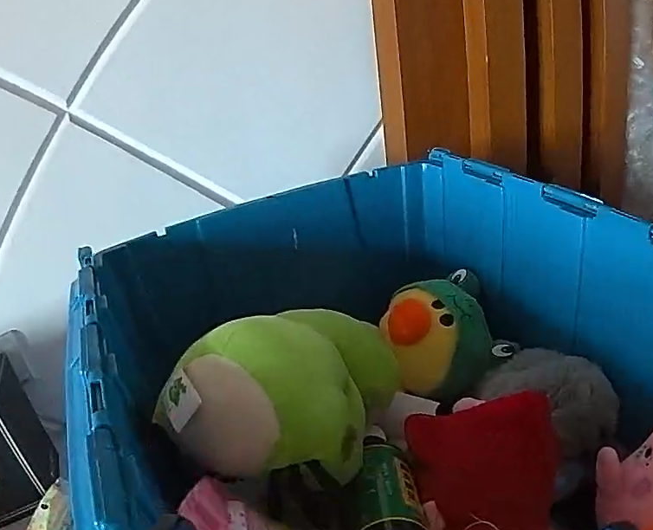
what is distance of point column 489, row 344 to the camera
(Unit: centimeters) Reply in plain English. Point column 489, row 344 has a depth from the camera of 46.8 centimeters.
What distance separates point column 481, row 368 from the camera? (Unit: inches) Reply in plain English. From the viewpoint of this photo, point column 481, row 368 is 17.9 inches away.
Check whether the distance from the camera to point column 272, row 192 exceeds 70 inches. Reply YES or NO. NO
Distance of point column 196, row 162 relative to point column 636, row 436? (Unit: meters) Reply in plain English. The vector from point column 636, row 436 to point column 196, row 162 has a length of 0.617 meters.
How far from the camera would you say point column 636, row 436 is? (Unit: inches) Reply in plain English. From the lens, point column 636, row 436 is about 14.3 inches away.
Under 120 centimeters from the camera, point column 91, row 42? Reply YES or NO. YES
